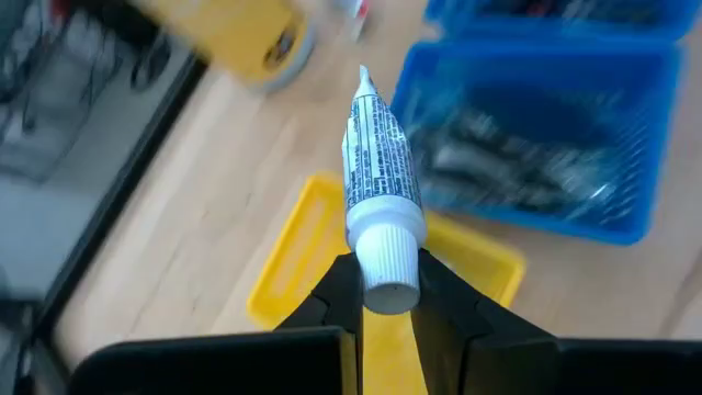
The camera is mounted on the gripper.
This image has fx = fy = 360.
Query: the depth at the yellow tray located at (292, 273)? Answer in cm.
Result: The yellow tray located at (292, 273) appears at a camera distance of 26.2 cm.
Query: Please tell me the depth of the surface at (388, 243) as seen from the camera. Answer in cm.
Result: Along the camera's viewing axis, the surface at (388, 243) is 9.2 cm out.
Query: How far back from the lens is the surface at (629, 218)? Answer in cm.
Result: The distance between the lens and the surface at (629, 218) is 17.3 cm.
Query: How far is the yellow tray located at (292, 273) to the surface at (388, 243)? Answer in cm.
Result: Taking depth into account, the yellow tray located at (292, 273) and the surface at (388, 243) are 18.4 cm apart.
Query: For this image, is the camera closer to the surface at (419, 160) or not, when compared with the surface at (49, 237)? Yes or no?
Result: Yes
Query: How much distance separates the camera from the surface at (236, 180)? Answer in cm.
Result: The depth of the surface at (236, 180) is 36.7 cm.
